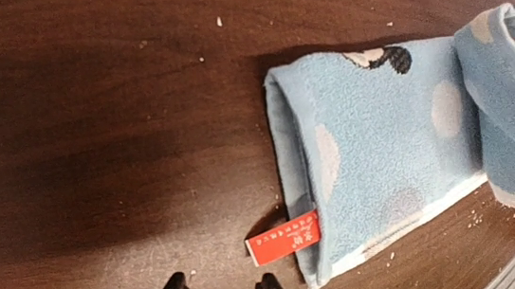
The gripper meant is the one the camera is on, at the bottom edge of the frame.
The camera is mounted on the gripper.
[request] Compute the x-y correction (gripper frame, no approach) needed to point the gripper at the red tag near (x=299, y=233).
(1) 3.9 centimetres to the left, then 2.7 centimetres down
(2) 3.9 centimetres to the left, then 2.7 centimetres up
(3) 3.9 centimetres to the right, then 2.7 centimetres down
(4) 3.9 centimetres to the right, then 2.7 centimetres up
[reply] 3
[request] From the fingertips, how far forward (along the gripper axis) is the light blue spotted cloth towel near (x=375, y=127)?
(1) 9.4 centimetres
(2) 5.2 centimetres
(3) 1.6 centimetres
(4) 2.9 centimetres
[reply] 1
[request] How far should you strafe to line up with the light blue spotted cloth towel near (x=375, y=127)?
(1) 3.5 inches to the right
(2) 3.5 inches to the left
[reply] 1
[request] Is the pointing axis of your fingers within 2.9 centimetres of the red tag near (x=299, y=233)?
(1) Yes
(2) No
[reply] 2
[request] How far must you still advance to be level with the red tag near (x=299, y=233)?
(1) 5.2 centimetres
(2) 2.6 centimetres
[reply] 1
